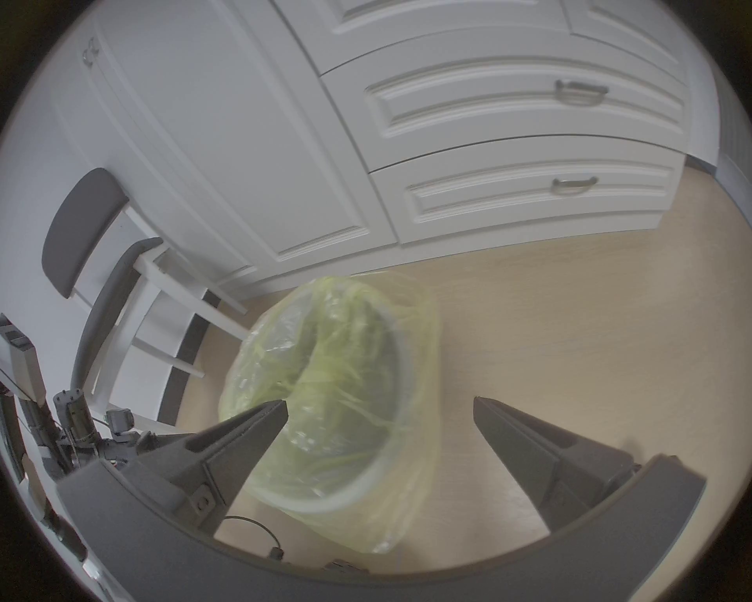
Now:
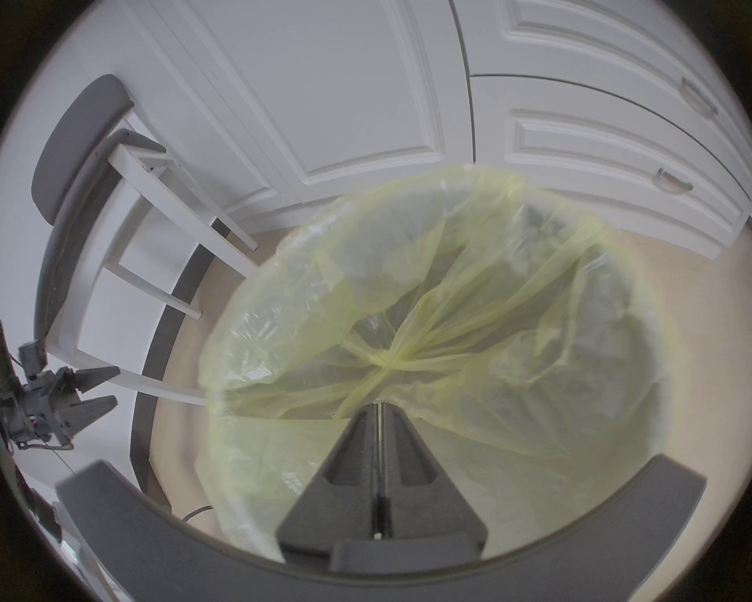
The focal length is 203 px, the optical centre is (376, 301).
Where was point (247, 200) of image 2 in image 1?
[234, 275]
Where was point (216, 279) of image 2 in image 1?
[214, 343]
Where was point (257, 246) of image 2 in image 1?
[247, 311]
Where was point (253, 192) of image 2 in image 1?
[239, 269]
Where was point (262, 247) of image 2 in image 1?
[251, 311]
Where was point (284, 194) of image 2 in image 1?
[263, 270]
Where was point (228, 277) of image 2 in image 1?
[225, 339]
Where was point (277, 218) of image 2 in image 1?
[261, 287]
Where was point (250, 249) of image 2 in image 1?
[241, 314]
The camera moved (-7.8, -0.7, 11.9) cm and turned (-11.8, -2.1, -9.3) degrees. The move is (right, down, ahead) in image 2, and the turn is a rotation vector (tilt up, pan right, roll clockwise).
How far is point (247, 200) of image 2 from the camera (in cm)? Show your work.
Same point in image 1: (234, 275)
Lens distortion: too large to triangulate
Estimated depth ≈ 48.8 cm
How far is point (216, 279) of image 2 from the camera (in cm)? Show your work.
Same point in image 1: (214, 343)
Lens distortion: too large to triangulate
Estimated depth ≈ 64.7 cm
